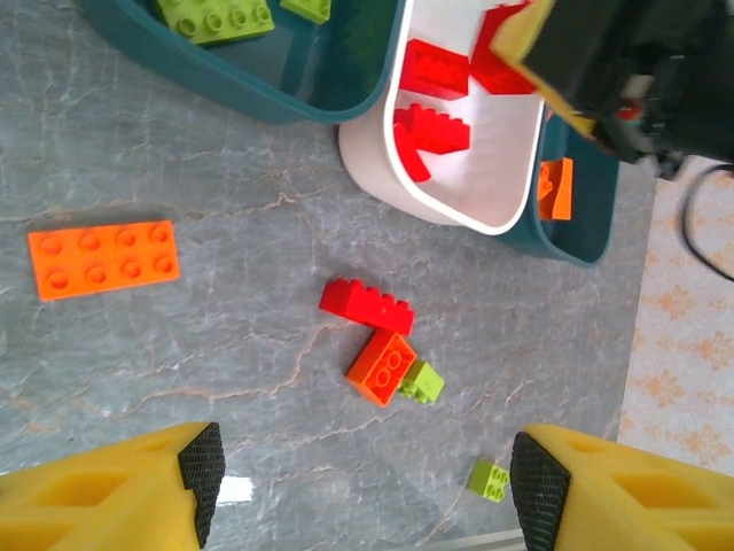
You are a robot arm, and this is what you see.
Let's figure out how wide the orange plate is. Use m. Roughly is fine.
Around 0.03 meters

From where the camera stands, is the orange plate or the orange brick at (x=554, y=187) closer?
The orange plate

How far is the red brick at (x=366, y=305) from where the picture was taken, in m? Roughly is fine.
Around 0.30 meters

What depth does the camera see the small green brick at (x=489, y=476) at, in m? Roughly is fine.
Around 0.43 meters

